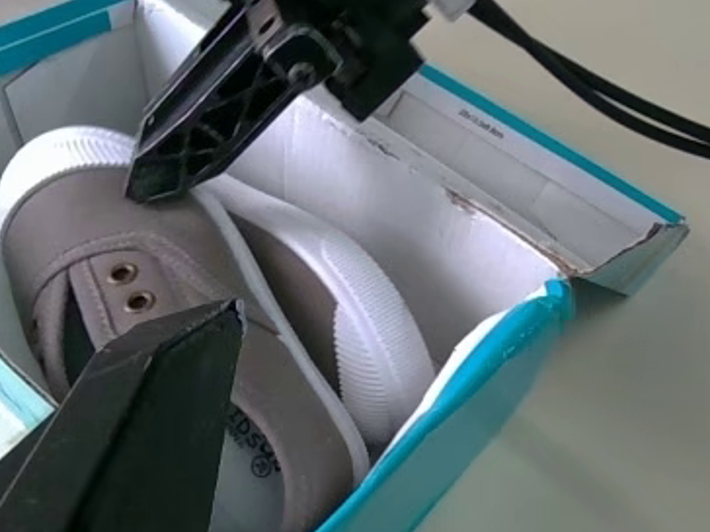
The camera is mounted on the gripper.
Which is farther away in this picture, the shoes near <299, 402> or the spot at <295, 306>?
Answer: the spot at <295, 306>
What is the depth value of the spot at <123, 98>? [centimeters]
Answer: 31.7cm
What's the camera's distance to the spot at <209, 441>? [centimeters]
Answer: 9.2cm
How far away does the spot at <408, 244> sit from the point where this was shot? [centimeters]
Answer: 26.5cm
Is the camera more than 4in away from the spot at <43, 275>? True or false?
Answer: true
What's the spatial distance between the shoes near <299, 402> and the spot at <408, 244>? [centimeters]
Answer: 8.1cm
